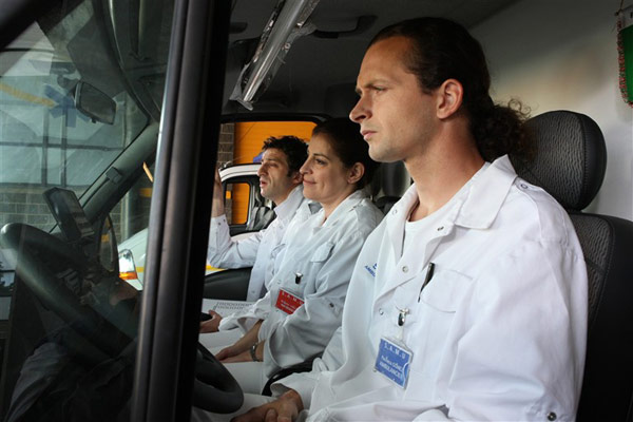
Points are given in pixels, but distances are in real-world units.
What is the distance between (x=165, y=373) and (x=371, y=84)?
0.99m

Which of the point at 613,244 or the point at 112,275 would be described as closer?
the point at 112,275

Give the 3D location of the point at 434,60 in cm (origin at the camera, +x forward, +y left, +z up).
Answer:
(137, -30, 39)

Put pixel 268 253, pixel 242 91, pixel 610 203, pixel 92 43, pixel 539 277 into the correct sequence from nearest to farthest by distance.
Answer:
pixel 92 43
pixel 539 277
pixel 610 203
pixel 242 91
pixel 268 253

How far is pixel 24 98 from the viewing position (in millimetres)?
765

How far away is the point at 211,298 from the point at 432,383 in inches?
89.6

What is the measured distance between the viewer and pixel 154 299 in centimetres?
63

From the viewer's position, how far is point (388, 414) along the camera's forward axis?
111 centimetres

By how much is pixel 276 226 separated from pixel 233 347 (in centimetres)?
122

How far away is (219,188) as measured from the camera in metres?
2.94

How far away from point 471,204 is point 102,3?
827 mm

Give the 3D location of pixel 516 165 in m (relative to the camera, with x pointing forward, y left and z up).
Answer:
(1.35, -0.51, 0.12)

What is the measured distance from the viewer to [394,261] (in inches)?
55.2

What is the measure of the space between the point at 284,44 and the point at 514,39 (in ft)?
2.84

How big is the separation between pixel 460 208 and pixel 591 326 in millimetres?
358

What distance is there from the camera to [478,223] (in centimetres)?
114

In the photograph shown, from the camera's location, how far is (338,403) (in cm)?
122

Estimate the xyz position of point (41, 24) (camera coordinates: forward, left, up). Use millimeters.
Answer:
(731, 379, 257)

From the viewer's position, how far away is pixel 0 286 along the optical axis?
2.55ft

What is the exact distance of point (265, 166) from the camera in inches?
133

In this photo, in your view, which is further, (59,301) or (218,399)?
(218,399)

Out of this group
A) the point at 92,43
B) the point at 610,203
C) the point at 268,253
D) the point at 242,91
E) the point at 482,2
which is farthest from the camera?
the point at 268,253
